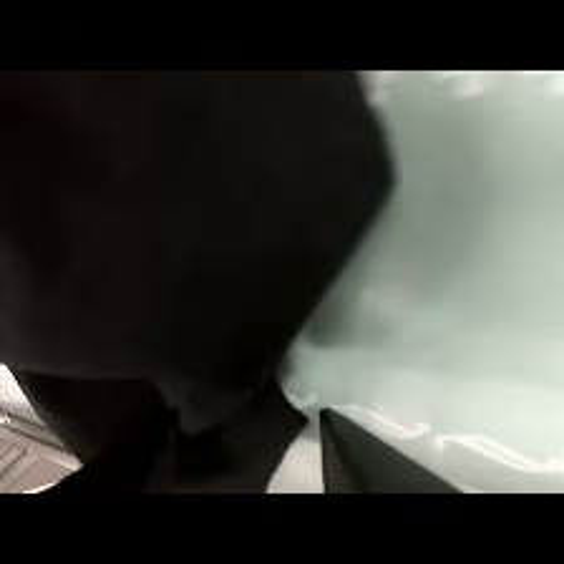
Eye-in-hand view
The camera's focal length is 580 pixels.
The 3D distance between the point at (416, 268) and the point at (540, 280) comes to 3 centimetres.
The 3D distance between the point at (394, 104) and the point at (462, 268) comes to 4 centimetres.
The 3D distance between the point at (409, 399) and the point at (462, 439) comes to 2 centimetres.
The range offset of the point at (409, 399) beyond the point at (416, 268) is 3 centimetres.
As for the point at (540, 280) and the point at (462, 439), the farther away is the point at (462, 439).
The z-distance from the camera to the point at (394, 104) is 12 centimetres.
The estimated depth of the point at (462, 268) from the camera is 14 centimetres.
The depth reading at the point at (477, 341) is 15 centimetres.
